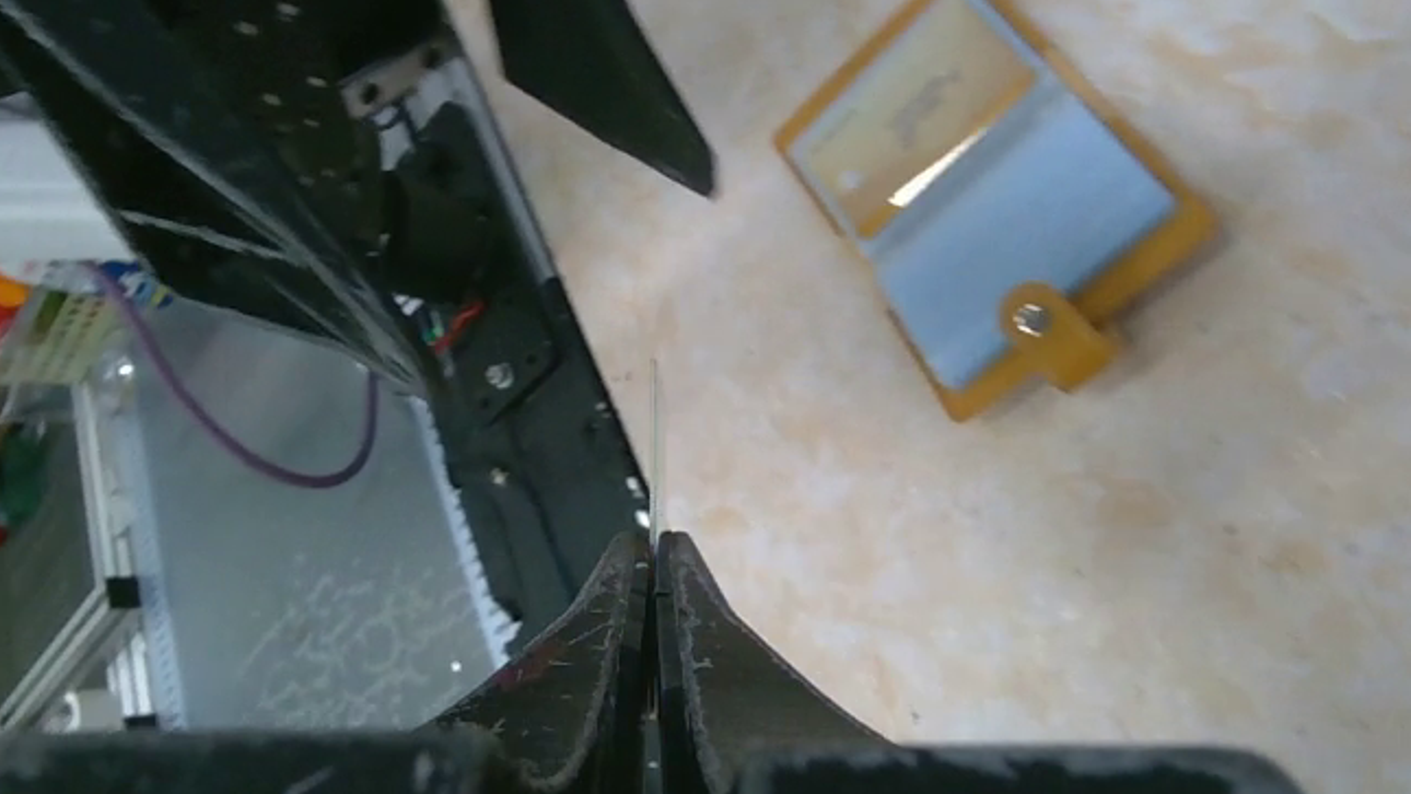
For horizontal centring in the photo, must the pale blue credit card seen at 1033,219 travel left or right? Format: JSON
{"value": "left"}
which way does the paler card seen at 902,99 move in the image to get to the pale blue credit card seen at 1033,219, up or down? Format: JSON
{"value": "down"}
